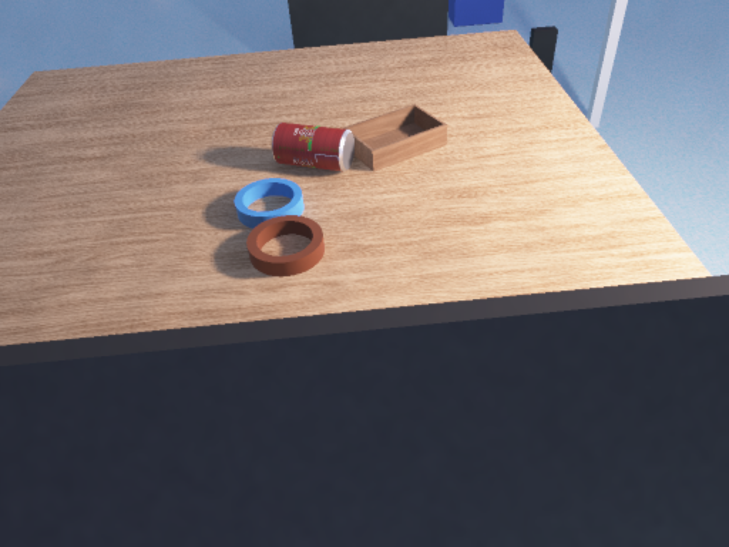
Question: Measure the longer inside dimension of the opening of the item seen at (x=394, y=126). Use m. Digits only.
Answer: 0.136

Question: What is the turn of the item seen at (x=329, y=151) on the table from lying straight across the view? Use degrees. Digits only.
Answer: 18

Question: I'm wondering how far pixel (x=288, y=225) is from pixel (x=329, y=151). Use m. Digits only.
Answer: 0.157

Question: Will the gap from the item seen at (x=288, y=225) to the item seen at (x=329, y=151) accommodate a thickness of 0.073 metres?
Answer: Yes.

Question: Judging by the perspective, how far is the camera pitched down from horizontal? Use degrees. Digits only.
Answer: 42

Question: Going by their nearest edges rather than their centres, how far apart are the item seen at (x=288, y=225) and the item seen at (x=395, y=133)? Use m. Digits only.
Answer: 0.176

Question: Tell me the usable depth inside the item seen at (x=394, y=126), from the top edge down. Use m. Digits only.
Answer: 0.033

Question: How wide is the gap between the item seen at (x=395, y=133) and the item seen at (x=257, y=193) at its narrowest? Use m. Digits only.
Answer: 0.131

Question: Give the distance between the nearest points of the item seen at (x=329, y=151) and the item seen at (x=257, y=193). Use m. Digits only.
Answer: 0.053

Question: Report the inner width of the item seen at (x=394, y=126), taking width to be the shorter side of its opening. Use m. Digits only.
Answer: 0.087

